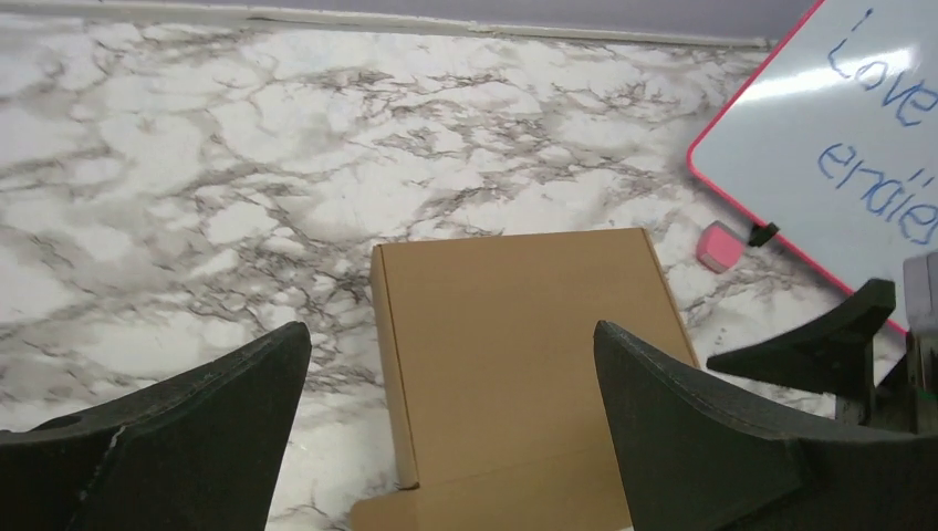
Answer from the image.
1. What horizontal direction, left or right, takes the pink eraser to the box seen at <493, 303> in this picture? Return JSON.
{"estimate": "left"}
2. Considering the gripper fingers open to 8 centimetres, is the pink eraser narrow enough to fit between them? Return JSON.
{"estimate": true}
